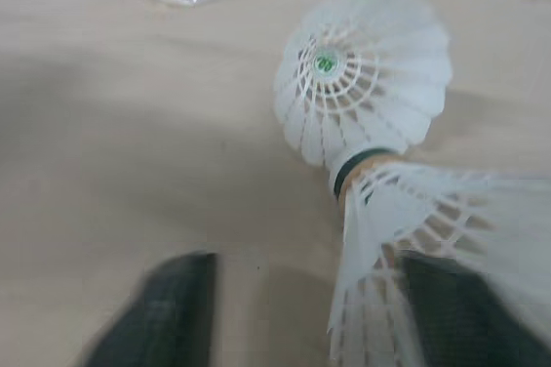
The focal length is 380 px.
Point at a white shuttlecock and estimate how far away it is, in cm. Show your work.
Position in the image: (363, 75)
Edge pixels: (275, 92), (449, 58)
Span in pixels = sqrt((449 - 275)^2 + (92 - 58)^2) = 177 px
Physical span ≈ 7.5 cm
Distance = focal length * physical span / span in pixels = 380 * 7.5 / 177 = 16.1 cm
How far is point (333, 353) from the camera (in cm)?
10.3
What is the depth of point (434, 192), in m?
0.132
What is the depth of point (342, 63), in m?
0.164
